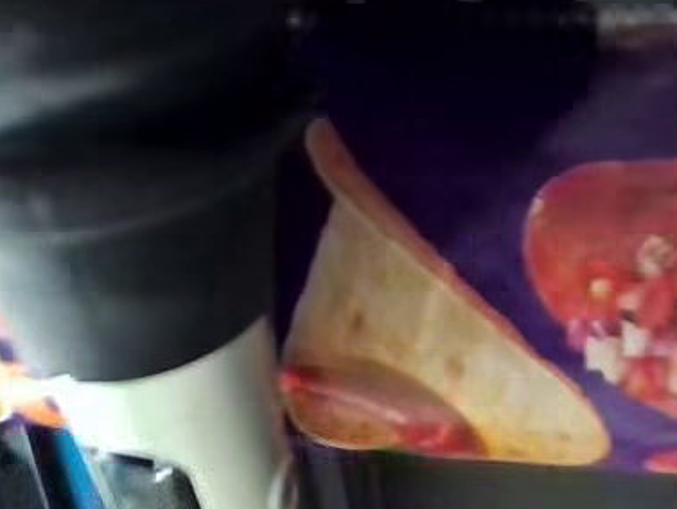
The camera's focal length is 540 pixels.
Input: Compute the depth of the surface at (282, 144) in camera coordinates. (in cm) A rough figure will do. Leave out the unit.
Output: 6
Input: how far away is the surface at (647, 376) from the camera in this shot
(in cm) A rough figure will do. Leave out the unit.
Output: 8
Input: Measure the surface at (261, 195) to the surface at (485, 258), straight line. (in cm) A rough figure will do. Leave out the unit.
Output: 3
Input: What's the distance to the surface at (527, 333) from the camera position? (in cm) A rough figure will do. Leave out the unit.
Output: 8
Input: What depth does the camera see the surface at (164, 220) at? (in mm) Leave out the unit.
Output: 53
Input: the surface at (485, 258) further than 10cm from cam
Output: No
